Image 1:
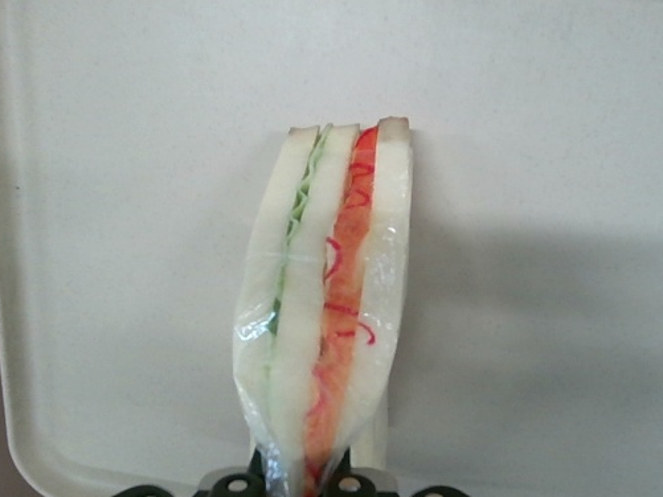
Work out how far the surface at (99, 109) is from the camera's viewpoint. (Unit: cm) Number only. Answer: 22.4
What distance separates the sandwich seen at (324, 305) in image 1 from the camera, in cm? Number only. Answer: 13.2
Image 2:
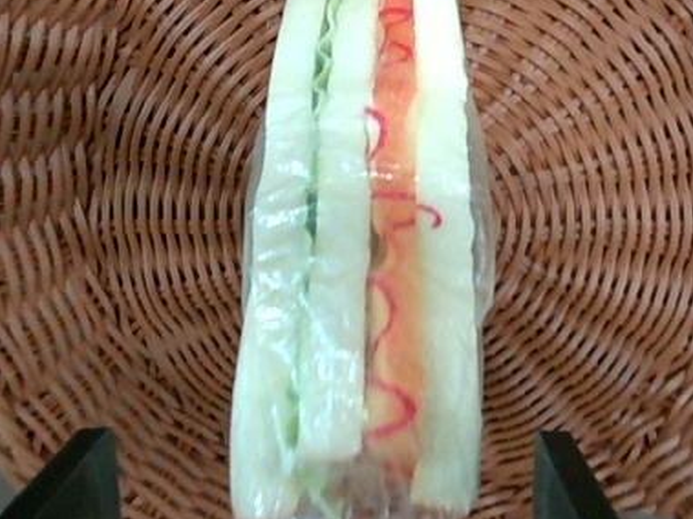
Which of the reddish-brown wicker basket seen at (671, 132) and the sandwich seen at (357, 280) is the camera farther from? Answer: reddish-brown wicker basket
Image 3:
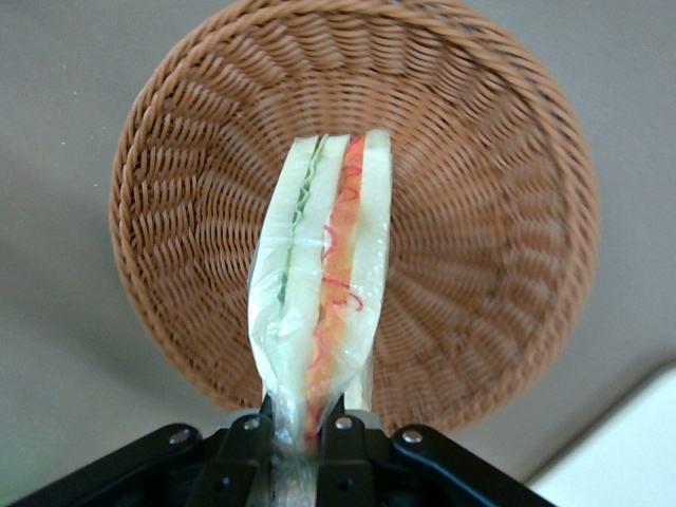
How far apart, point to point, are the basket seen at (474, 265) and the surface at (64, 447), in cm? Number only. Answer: 42.8
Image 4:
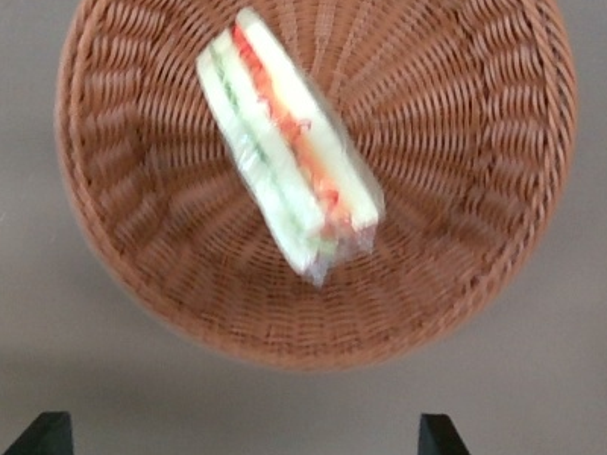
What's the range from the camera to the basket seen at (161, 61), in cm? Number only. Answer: 35.6
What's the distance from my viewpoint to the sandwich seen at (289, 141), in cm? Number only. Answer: 28.9
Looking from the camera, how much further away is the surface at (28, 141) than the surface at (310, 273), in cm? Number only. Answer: 10.9
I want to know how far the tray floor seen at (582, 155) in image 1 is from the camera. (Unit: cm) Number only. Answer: 19.5
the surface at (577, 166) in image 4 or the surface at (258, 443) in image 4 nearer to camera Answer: surface at (577, 166) in image 4
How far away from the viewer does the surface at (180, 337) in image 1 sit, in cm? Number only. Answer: 24.1
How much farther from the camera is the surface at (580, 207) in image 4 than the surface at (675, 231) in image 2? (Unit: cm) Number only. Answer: 18.0
